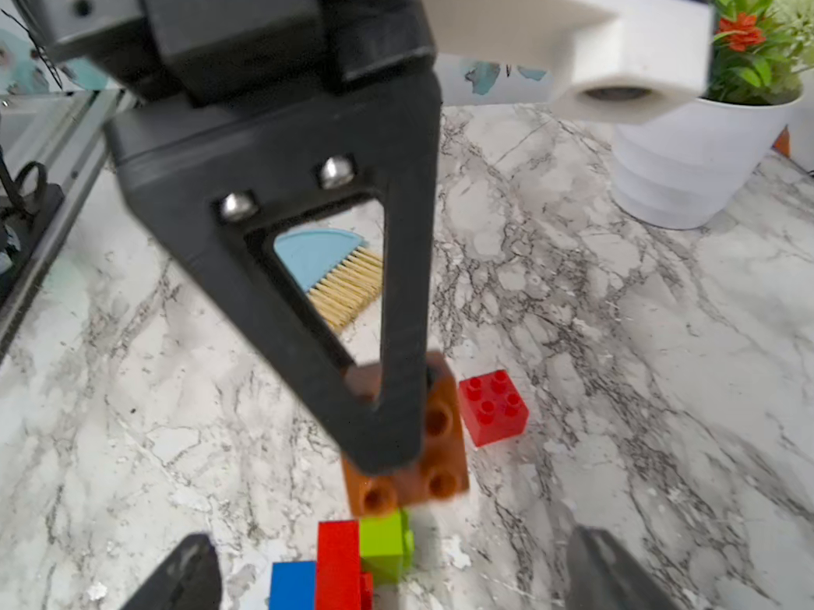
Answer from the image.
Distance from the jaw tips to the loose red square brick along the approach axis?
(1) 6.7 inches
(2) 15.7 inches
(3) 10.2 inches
1
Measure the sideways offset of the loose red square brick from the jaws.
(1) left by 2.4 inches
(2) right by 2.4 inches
2
